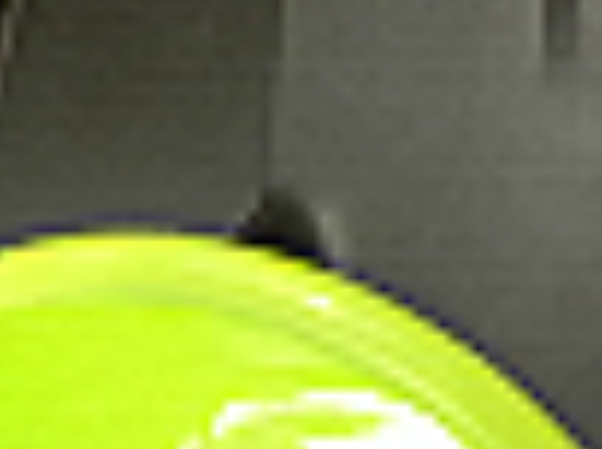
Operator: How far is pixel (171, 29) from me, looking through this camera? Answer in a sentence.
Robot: Pixel (171, 29) lies at roughly 23.3 inches from the camera.
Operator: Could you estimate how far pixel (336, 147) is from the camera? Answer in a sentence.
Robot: From the lens, pixel (336, 147) is about 19.2 inches away.
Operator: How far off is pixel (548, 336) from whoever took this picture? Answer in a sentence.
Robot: From the lens, pixel (548, 336) is about 16.7 inches away.
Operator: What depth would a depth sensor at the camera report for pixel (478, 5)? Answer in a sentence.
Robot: Pixel (478, 5) lies at roughly 18.8 inches from the camera.
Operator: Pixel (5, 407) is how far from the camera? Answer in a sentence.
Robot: The z-distance from the camera to pixel (5, 407) is 5.9 inches.
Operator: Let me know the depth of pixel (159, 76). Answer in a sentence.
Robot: In this image, the depth of pixel (159, 76) is roughly 23.0 inches.
